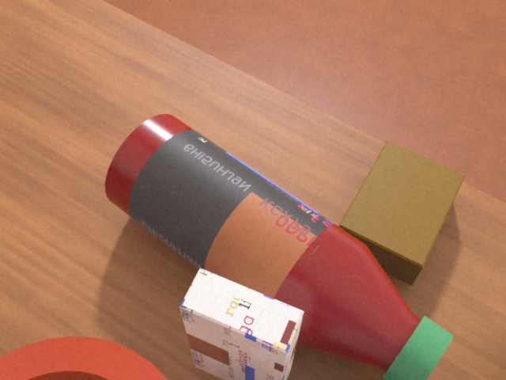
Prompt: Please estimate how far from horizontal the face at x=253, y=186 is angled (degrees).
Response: about 23°

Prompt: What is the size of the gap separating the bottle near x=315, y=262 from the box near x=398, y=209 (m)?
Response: about 0.005 m

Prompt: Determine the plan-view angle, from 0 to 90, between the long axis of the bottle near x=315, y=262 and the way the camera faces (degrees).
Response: about 52°

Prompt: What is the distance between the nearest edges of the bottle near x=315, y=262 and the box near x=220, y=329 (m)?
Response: about 0.005 m

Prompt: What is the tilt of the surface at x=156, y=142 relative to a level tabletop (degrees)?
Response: about 0°

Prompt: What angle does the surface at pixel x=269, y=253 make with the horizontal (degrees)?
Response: about 26°

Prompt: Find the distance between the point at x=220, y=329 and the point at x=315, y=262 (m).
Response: about 0.052 m

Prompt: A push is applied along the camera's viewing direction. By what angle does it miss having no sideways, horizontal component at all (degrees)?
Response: about 31°

